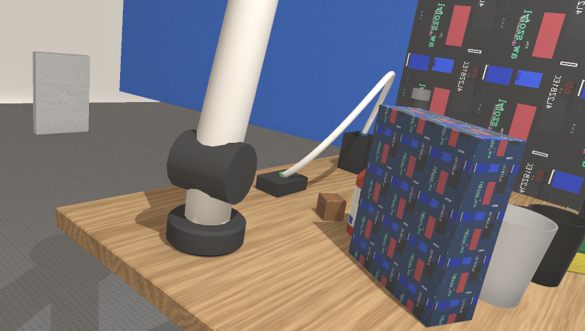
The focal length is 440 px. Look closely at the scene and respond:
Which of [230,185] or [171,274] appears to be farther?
[230,185]

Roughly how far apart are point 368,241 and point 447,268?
13.7 cm

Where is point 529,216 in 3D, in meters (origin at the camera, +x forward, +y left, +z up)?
(0.575, -0.312, -0.067)

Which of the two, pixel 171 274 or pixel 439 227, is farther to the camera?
pixel 171 274

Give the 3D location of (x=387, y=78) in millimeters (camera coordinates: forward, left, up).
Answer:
(836, -182, 167)

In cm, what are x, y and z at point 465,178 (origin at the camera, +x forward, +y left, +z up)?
(43.5, -17.2, -1.3)

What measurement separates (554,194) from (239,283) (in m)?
0.98

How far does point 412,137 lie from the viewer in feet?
1.67

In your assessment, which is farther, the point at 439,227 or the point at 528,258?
the point at 528,258

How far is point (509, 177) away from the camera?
0.46 m

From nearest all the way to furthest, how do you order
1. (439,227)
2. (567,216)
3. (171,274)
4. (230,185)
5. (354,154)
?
(439,227) → (171,274) → (230,185) → (567,216) → (354,154)

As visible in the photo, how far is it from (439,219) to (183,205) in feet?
1.12

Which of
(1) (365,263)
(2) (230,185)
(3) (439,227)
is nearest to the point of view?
(3) (439,227)

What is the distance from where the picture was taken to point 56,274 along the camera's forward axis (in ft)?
5.50

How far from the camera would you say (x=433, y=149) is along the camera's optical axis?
0.48m

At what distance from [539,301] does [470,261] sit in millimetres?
184

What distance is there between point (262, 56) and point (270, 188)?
0.31m

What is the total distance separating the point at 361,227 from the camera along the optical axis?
1.962ft

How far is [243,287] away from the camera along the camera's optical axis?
19.66 inches

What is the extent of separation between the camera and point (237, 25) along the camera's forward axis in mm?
532

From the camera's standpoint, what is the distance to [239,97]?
0.54 metres

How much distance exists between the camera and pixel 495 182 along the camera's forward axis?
44.9 centimetres

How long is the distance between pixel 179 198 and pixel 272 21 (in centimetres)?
33.1
